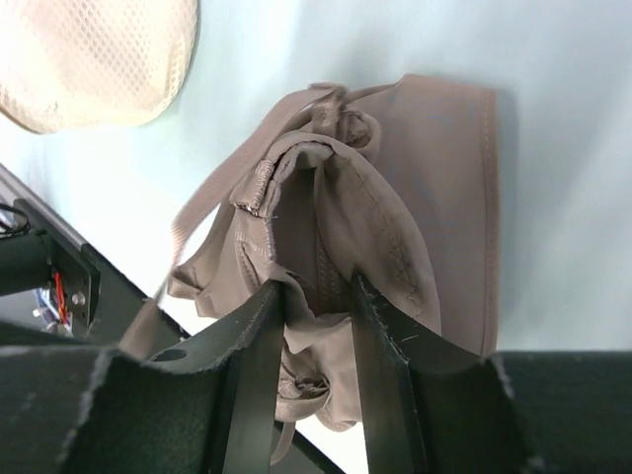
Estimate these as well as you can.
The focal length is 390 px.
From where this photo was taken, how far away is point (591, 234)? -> roughly 146 millimetres
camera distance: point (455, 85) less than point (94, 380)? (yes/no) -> no
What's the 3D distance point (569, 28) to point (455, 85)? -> roughly 43 millimetres
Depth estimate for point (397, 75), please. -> roughly 183 millimetres
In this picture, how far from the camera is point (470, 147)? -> roughly 160 millimetres
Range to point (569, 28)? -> roughly 142 millimetres
